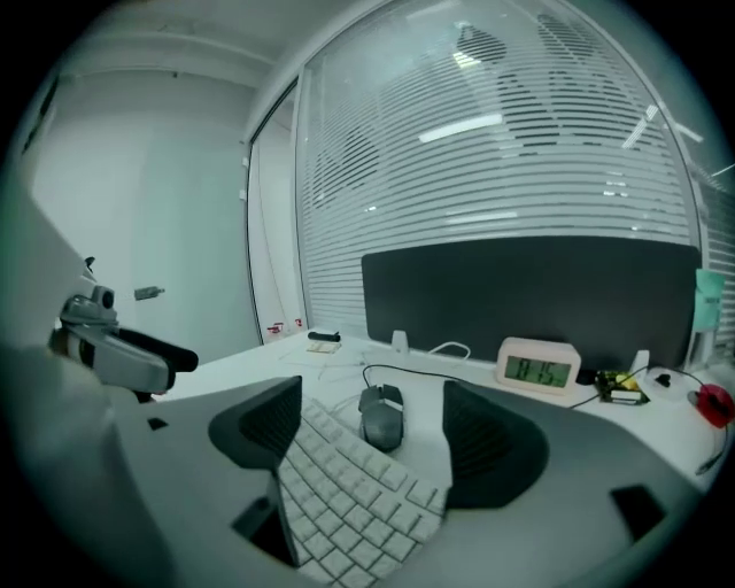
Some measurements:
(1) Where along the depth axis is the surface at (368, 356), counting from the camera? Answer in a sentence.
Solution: The surface at (368, 356) sits about 414 millimetres away.
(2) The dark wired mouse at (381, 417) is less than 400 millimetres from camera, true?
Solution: Yes
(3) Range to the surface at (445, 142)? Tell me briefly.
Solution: Somewhere near 324 millimetres.
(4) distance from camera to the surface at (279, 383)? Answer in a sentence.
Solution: It's roughly 73 millimetres from the lens.
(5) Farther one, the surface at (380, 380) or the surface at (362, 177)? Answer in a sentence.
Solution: The surface at (362, 177) is the farther one.
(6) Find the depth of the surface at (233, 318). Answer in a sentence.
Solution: It's roughly 1212 millimetres from the lens.
